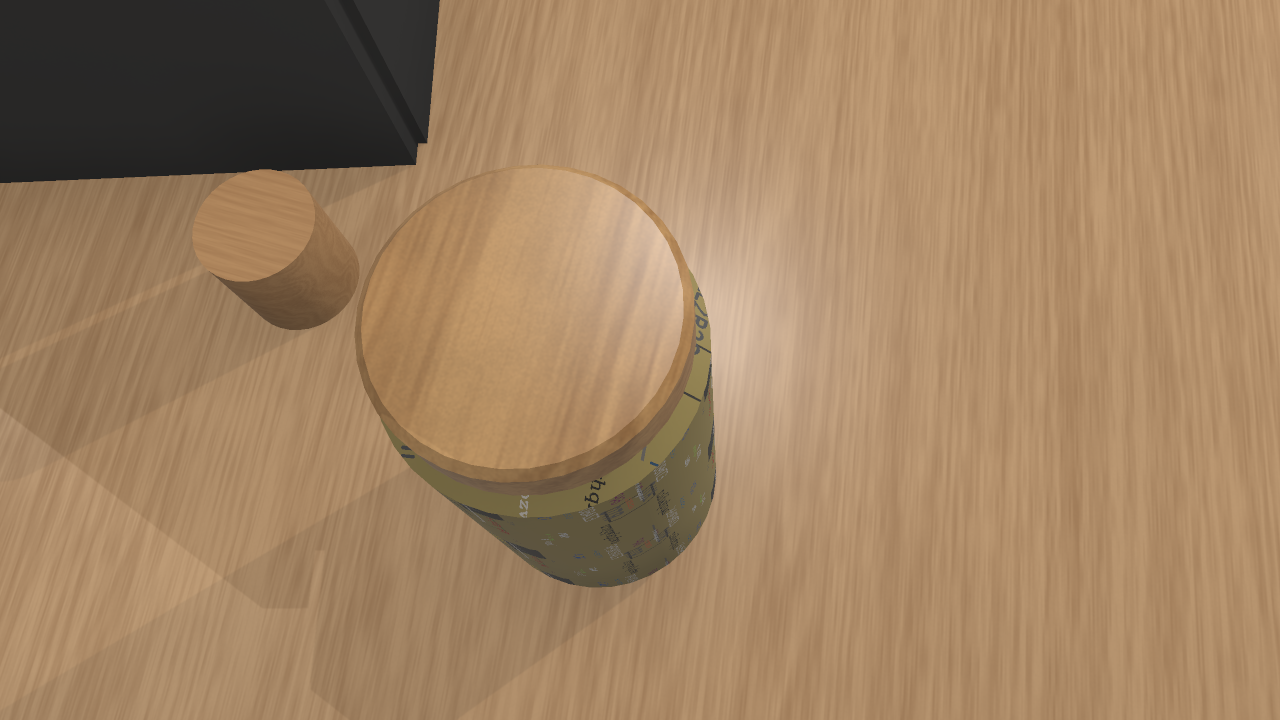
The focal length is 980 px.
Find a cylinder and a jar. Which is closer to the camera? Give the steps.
Cylinder: at (276, 249), depth: about 30.6 cm
Jar: at (547, 369), depth: about 18.4 cm
Compare the depths: 18.4 < 30.6
Closer: jar
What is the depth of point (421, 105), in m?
0.357
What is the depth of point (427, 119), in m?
0.364
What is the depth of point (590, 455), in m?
0.178
